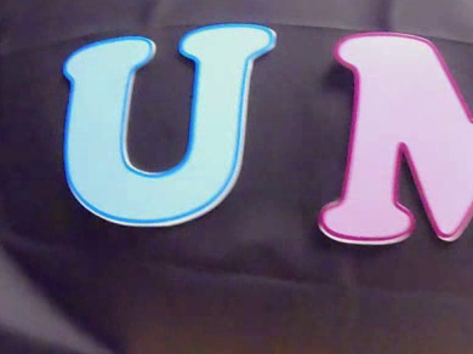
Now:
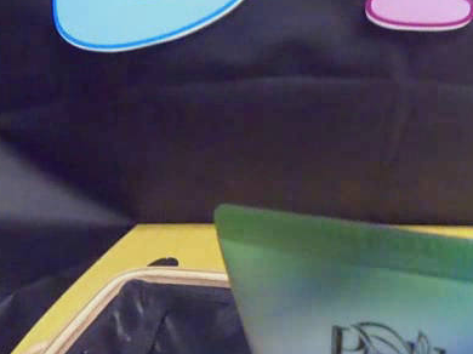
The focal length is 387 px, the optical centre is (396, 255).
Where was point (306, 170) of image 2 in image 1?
[270, 350]
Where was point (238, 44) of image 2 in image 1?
[215, 239]
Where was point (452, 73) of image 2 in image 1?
[395, 278]
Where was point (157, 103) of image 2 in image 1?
[148, 275]
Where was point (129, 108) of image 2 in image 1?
[124, 272]
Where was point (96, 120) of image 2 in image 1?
[96, 274]
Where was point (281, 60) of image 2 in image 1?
[252, 258]
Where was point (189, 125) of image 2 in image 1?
[174, 299]
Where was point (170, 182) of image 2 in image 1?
[155, 341]
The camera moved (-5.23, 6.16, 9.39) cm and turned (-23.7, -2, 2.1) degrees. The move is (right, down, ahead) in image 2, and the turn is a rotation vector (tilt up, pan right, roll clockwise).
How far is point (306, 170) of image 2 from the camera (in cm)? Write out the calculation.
Same point in image 1: (270, 350)
Lens distortion: too large to triangulate
Depth by eye ≈ 49.9 cm
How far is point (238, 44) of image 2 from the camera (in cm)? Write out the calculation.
Same point in image 1: (215, 239)
Lens distortion: too large to triangulate
Depth by eye ≈ 36.0 cm
